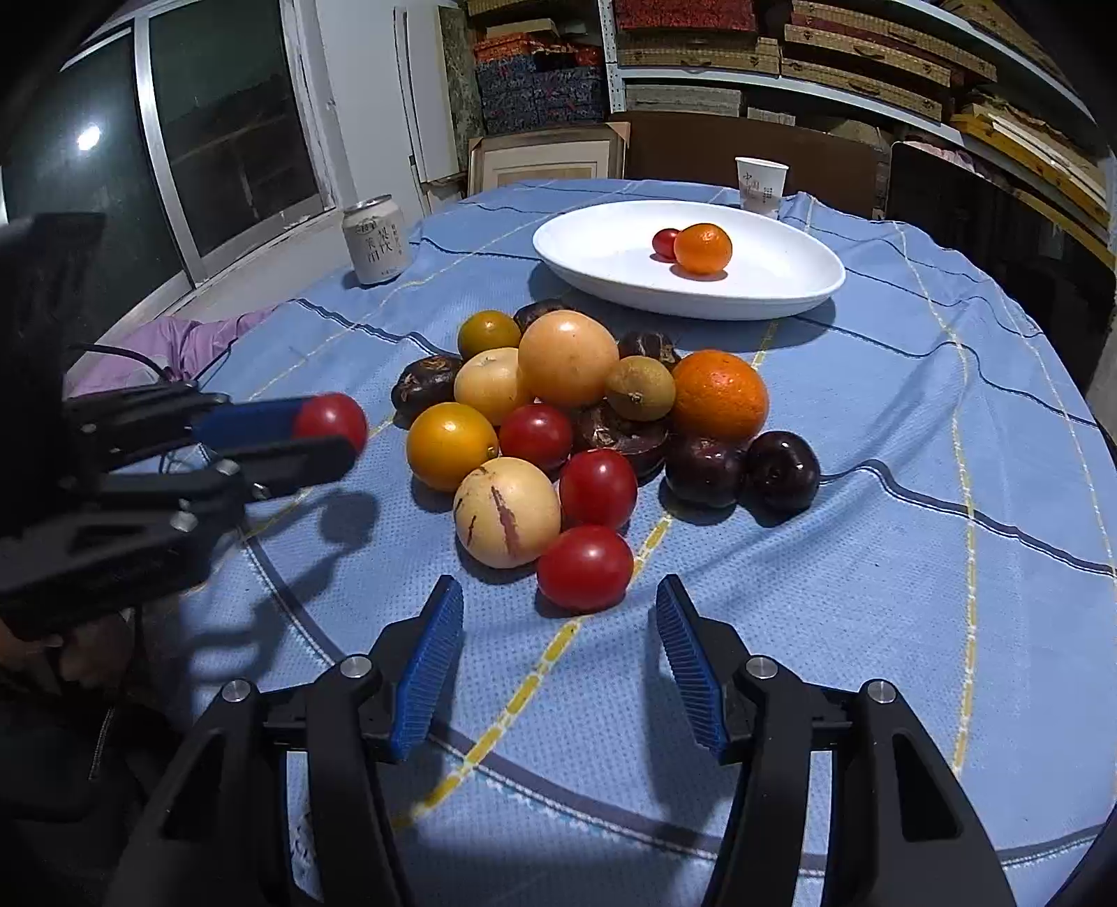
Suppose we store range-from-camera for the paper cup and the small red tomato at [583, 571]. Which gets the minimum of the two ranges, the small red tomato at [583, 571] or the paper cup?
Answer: the small red tomato
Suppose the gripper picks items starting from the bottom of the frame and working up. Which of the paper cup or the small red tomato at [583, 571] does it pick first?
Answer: the small red tomato
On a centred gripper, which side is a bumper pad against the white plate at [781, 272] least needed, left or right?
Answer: left
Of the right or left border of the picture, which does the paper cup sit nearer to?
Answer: right
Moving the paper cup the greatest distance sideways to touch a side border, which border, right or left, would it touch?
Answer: left
